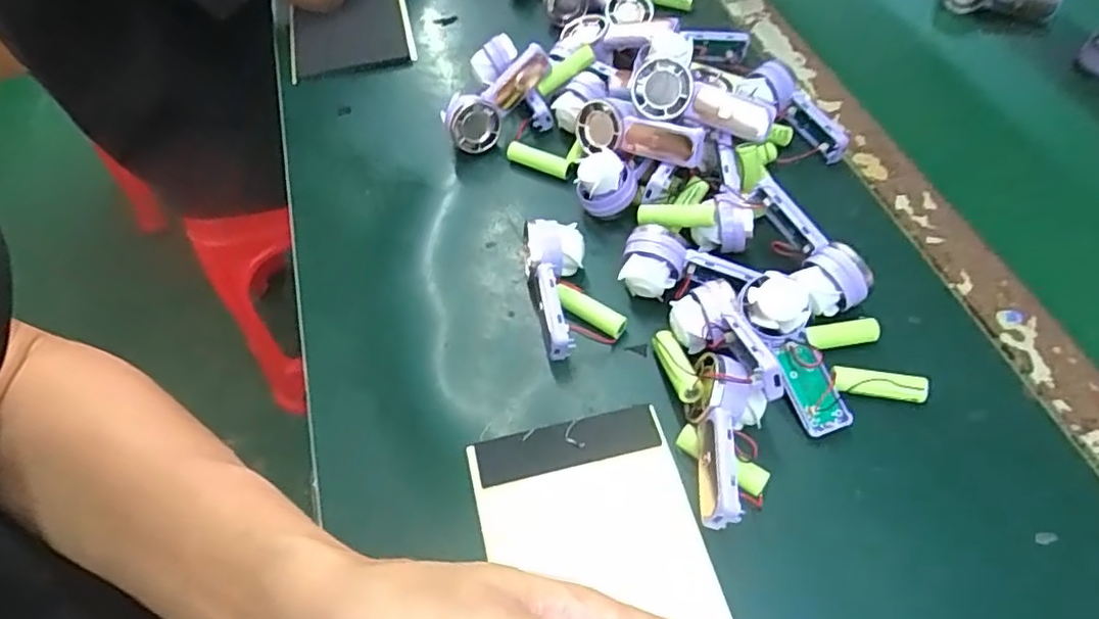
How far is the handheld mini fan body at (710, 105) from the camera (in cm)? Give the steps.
Edges: (632, 75), (766, 139)
True span ≈ 9.7 cm
Span in the image = sqrt((766 - 632)^2 + (139 - 75)^2) = 148 px
Focal length ≈ 660 px
Distance from the camera = focal length * true span / span in the image = 660 * 9.7 / 148 = 43.3 cm
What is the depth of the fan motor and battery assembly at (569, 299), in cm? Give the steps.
Edges: (529, 220), (570, 354)
True span ≈ 8.8 cm
Span in the image = sqrt((570 - 529)^2 + (354 - 220)^2) = 140 px
Distance from the camera = focal length * true span / span in the image = 660 * 8.8 / 140 = 41.5 cm
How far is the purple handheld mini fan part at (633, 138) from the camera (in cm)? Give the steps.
Edges: (576, 121), (705, 143)
True span ≈ 8.7 cm
Span in the image = sqrt((705 - 576)^2 + (143 - 121)^2) = 131 px
Distance from the camera = focal length * true span / span in the image = 660 * 8.7 / 131 = 43.8 cm
